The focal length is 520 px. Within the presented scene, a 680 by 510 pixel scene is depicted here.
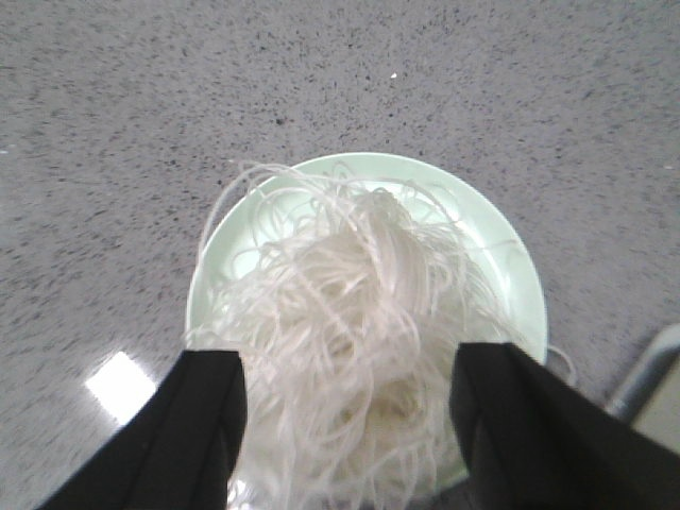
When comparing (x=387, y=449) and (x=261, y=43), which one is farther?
(x=261, y=43)

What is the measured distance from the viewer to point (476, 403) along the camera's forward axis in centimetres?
9.1

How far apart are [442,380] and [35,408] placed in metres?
0.204

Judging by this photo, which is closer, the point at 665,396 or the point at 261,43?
the point at 665,396

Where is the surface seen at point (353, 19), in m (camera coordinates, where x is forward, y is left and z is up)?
(0.357, -0.011, 0.151)

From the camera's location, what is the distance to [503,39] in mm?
353

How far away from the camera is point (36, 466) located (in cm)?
25.7

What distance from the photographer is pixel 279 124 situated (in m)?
0.328

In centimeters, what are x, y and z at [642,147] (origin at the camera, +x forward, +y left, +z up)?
(32.6, -18.9, 5.9)

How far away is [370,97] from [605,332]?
19.4cm

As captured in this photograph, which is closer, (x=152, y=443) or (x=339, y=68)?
(x=152, y=443)

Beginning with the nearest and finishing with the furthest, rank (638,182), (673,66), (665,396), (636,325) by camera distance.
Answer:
(665,396), (636,325), (638,182), (673,66)

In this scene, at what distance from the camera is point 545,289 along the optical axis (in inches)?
11.49

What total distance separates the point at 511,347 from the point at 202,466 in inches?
2.38

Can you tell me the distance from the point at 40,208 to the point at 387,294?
0.216m

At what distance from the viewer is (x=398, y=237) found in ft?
0.757

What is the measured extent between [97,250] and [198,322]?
0.081 metres

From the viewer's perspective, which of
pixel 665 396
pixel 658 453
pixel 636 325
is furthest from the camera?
pixel 636 325

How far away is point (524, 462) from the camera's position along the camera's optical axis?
0.252ft

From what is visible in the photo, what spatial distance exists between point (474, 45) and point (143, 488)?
0.346 meters

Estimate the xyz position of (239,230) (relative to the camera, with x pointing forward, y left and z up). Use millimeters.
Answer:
(288, 54, 7)

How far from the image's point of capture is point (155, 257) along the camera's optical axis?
0.296 m

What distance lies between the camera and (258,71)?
13.47 inches
